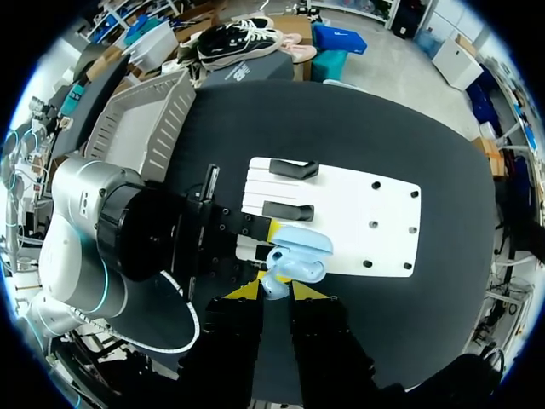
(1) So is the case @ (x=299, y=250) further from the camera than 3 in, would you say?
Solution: Yes.
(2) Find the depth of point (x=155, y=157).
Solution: About 10.0 in.
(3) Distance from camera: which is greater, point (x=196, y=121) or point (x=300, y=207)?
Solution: Point (x=196, y=121).
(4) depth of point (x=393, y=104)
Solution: About 10.4 in.
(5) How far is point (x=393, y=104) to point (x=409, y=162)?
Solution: About 5.3 in.
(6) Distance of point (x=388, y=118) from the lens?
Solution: About 10.4 in.
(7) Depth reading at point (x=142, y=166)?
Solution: About 8.8 in.
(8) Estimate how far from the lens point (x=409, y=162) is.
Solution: About 10.0 in.
